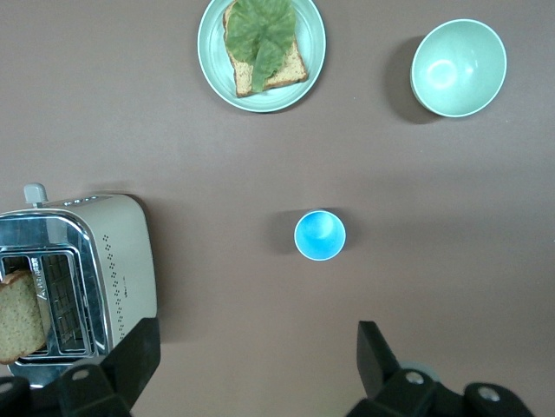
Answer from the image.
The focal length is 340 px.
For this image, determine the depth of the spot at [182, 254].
61 cm
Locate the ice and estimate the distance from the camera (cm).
I don't see the ice anywhere in the frame.
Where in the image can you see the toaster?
[117, 269]
